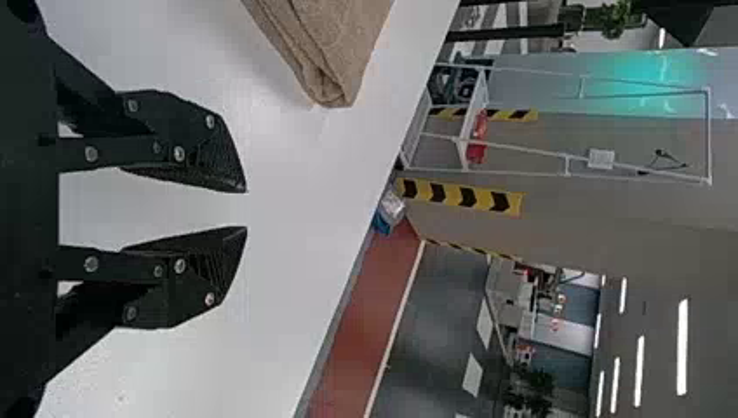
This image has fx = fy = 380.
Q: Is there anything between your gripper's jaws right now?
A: No, the jaws are open and empty.
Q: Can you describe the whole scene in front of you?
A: Two black gripper jaws reach in over a white tabletop, with a folded brown cloth near the table's edge. Beyond the table is a large indoor space, seen sideways, with a grey wall or pillar marked by yellow and black stripes, a white frame stand, and a red and grey floor. Long bright ceiling lights and some greenery show in the background.
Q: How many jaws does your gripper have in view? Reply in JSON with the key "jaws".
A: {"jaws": 2}
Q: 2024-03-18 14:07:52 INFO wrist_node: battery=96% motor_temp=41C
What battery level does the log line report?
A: 96%
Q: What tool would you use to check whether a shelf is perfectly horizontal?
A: A spirit level.
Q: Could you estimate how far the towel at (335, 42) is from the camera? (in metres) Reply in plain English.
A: Close to 0.31 metres.
